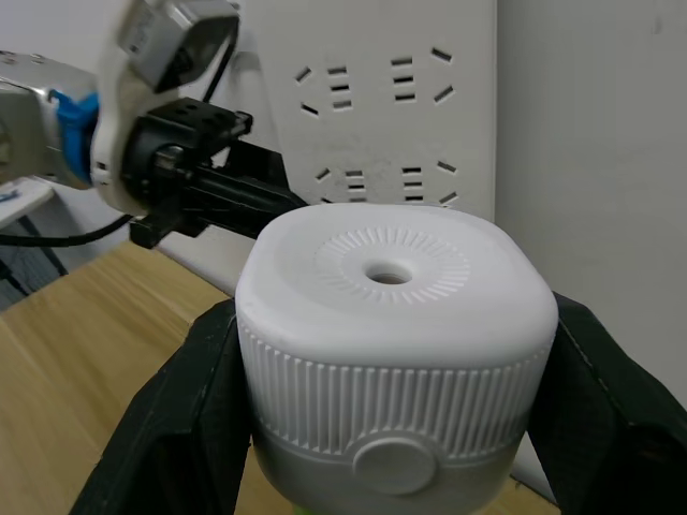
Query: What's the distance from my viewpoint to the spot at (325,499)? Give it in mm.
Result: Roughly 73 millimetres
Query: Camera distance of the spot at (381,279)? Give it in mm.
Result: Roughly 89 millimetres
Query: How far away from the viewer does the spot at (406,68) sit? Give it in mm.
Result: Roughly 148 millimetres
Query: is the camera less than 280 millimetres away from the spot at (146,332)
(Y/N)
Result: N
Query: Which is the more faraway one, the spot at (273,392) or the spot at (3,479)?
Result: The spot at (3,479)
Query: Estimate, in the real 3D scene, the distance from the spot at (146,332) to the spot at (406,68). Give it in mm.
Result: Roughly 451 millimetres
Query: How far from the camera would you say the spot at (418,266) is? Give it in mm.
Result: Roughly 85 millimetres
